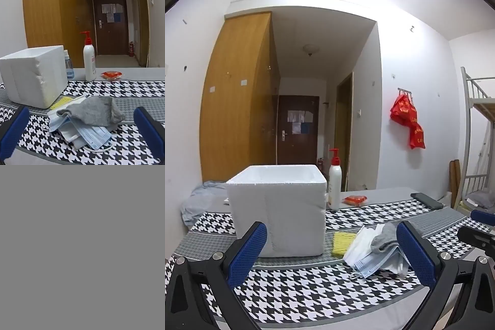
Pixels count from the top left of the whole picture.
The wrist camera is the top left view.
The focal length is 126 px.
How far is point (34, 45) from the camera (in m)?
1.688
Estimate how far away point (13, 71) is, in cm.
33.6
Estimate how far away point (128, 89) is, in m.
0.418
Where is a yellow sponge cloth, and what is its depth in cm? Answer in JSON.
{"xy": [61, 102], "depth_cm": 35.4}
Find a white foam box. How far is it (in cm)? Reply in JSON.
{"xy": [34, 74], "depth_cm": 31.6}
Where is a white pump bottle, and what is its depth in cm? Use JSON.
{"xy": [89, 60], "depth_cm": 48.3}
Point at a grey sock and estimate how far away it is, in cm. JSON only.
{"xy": [93, 110], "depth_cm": 25.3}
